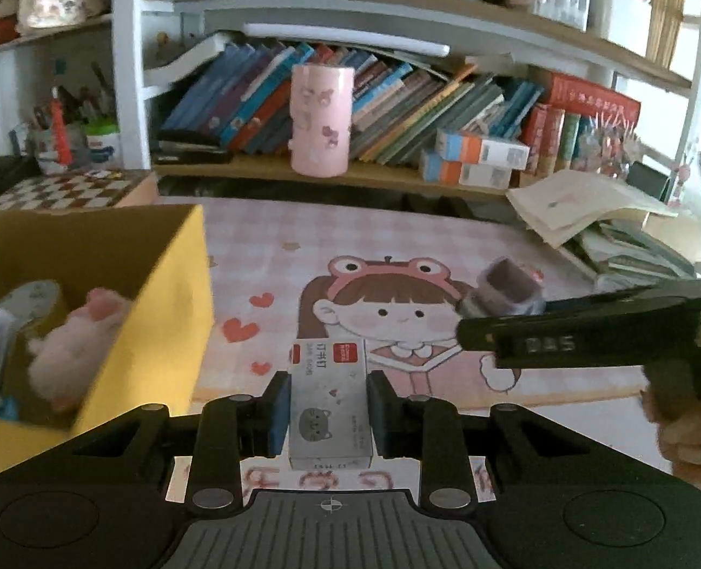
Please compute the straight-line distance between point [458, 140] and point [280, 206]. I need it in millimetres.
282 millimeters
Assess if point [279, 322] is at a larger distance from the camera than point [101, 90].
No
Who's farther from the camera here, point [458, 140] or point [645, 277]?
Point [458, 140]
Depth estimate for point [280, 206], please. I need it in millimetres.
570 millimeters
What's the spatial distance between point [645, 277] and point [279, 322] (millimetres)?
471 millimeters
